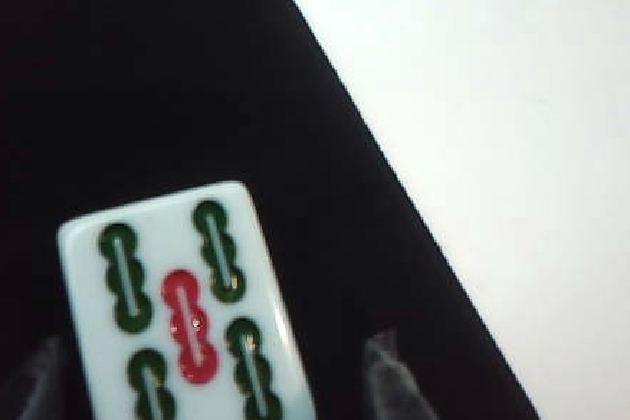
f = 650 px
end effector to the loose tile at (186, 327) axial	1.0 centimeters
